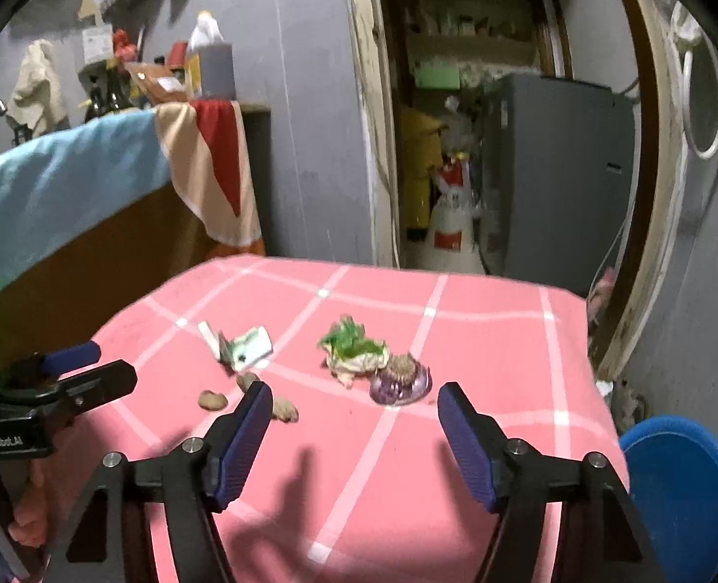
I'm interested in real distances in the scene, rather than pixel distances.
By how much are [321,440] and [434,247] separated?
1494 mm

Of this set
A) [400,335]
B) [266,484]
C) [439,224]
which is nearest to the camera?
[266,484]

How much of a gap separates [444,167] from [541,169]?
2.204ft

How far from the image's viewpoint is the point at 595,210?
756mm

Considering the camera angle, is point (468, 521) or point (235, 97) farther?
point (235, 97)

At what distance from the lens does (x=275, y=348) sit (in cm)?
23.5

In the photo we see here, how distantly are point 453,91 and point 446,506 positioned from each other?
1.752m

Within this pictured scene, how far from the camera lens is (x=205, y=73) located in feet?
1.244

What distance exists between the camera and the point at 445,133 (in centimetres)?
135.6

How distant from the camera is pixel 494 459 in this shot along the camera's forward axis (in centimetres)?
6.4

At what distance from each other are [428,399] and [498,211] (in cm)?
106.3

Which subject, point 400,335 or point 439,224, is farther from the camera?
point 439,224

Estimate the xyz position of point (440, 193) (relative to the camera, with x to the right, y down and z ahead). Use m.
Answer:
(0.419, -0.502, 1.434)

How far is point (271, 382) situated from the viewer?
20.2cm

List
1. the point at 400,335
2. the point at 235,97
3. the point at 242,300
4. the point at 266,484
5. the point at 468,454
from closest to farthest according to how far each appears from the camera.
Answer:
1. the point at 468,454
2. the point at 266,484
3. the point at 400,335
4. the point at 242,300
5. the point at 235,97

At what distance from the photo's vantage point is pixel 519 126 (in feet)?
2.323

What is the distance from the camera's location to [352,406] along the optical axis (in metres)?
0.180

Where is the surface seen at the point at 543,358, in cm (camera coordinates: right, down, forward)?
(12.9, 4.5, 17.5)

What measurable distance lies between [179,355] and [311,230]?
51.5 cm

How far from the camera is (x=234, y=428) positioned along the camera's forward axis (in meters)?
0.077

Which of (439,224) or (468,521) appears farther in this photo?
(439,224)

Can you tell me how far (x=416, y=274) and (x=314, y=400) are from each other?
0.182 metres

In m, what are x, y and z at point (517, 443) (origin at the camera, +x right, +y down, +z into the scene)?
(0.046, 0.043, 0.069)
